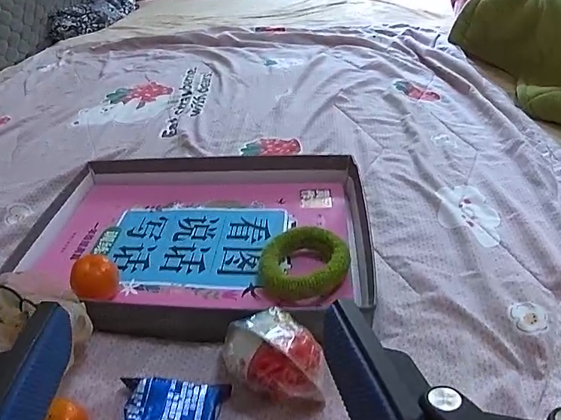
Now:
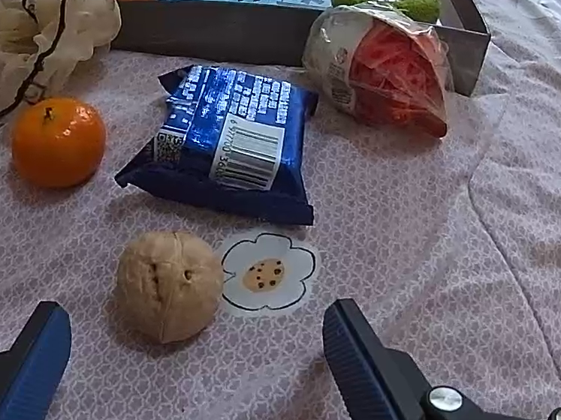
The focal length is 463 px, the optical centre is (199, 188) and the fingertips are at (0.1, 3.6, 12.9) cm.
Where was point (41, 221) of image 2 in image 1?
out of view
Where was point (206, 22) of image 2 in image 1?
[155, 317]
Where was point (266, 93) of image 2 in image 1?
[189, 397]
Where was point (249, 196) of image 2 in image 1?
out of view
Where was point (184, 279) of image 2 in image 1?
out of view
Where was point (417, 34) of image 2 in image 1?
[291, 349]
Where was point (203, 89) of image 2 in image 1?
[147, 399]
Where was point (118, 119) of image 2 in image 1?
[96, 403]
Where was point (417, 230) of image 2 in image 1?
out of view
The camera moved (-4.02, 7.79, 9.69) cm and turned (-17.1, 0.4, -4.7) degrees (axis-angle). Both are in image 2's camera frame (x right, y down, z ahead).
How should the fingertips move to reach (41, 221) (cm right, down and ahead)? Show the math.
In image 1: out of view, so can't triangulate
Depth ≈ 17.1 cm
Right of the camera ≈ -6.1 cm
Down from the camera ≈ 1.3 cm
From the fingertips = (right, down, depth) - fingertips = (-6.1, 1.3, 17.1) - (0.1, 3.6, 12.9) = (-6.2, -2.3, 4.2) cm
Between the fingers? no
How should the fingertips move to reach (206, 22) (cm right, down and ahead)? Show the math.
In image 1: (155, 317)
Lens distortion: too large to triangulate
Depth ≈ 23.0 cm
Right of the camera ≈ 0.3 cm
Down from the camera ≈ -8.7 cm
From the fingertips = (right, down, depth) - fingertips = (0.3, -8.7, 23.0) - (0.1, 3.6, 12.9) = (0.2, -12.3, 10.1) cm
Between the fingers? no
